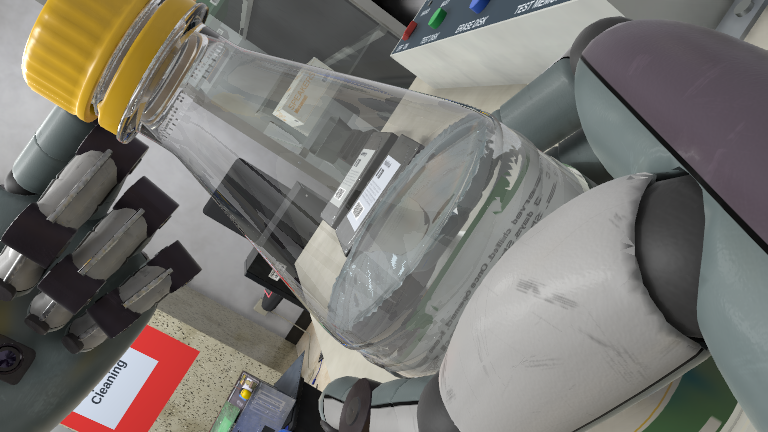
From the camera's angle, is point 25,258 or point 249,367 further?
point 249,367

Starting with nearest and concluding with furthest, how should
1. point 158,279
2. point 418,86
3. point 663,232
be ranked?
1. point 663,232
2. point 158,279
3. point 418,86

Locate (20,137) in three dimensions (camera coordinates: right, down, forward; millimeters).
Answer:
(-1873, -404, 3152)

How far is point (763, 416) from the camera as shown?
0.210 feet

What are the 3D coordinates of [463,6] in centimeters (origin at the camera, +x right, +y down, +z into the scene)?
(7.8, -20.5, 59.9)

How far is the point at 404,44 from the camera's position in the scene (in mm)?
763

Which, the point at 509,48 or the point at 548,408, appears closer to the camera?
the point at 548,408

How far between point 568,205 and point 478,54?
1.651 feet

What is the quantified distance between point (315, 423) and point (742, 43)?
2432 mm

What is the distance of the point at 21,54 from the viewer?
10.118ft

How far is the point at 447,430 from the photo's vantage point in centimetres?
10.9

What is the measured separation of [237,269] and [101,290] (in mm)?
3376

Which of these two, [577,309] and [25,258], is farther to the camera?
[25,258]

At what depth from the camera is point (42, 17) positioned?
102 millimetres

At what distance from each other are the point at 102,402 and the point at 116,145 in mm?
3165

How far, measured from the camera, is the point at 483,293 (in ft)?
0.324

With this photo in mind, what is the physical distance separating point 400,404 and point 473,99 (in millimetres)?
570

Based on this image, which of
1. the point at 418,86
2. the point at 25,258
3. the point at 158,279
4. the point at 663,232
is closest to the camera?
the point at 663,232

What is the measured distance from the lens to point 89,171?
0.189 m

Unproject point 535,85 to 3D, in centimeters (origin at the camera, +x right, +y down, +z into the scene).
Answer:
(3.4, -2.9, 13.6)

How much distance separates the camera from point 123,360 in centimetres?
293.0

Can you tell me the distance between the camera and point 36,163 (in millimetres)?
223
